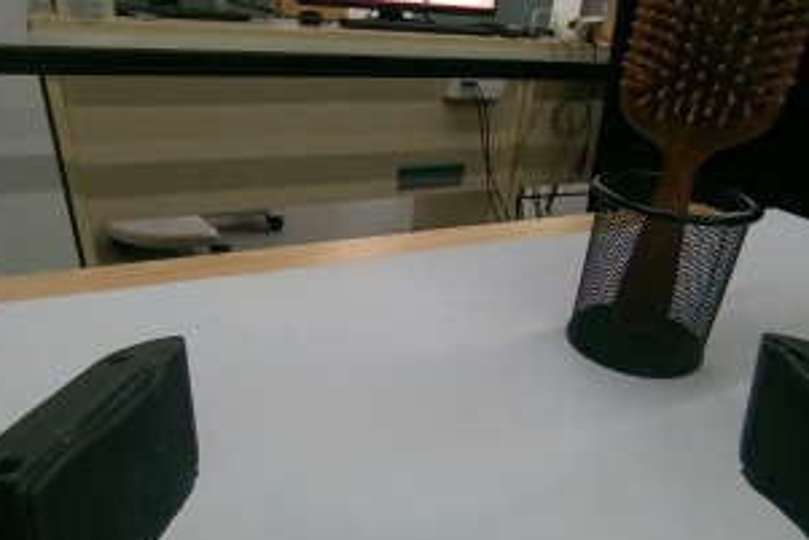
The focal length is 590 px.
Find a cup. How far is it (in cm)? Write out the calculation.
Position in the image: (646, 345)
Endpoints: (584, 263), (724, 288)
Apparent size = √((724 - 584)² + (288 - 263)²) = 142 px
Actual size ≈ 7.5 cm
Distance from the camera = focal length · actual size / apparent size = 590 · 7.5 / 142 = 31.2 cm
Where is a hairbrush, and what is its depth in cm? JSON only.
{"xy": [713, 52], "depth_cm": 29.7}
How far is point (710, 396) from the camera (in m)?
0.320
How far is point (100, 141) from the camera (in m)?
1.252
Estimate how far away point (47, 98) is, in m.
1.161
